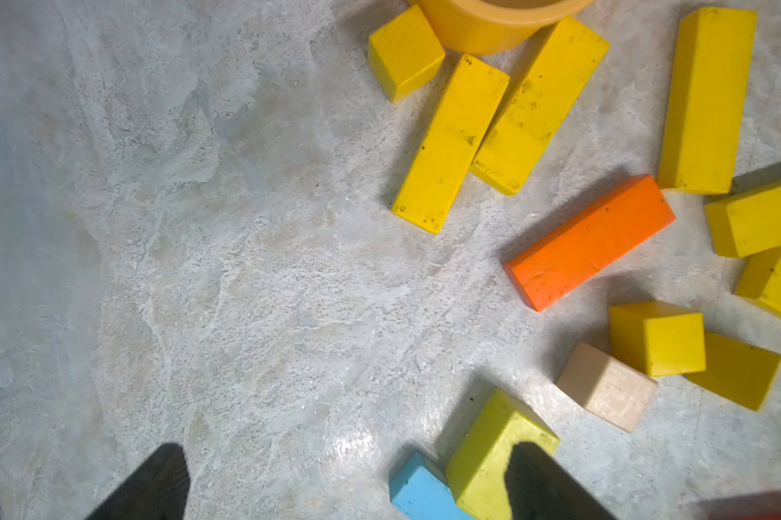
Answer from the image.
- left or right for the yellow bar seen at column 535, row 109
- Right, as far as I can tell.
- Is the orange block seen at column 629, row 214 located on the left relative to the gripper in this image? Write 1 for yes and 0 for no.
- 0
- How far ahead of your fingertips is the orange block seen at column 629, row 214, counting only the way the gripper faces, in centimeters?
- The orange block seen at column 629, row 214: 12.8 cm.
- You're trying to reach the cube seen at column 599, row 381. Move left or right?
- Right, I think.
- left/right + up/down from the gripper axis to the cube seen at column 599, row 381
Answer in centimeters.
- Move the gripper 13.1 cm right and 6.2 cm down.
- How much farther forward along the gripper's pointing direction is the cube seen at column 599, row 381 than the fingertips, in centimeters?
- Still 8.2 cm.
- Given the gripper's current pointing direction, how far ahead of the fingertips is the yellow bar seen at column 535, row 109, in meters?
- 0.151 m in the pointing direction.
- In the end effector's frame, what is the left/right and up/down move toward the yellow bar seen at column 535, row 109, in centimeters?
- Move 10.3 cm right and 5.4 cm up.
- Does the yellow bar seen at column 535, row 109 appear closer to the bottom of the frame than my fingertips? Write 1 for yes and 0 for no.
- 0.
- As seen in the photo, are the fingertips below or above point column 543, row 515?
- The fingertips appear above point column 543, row 515 in the photo.
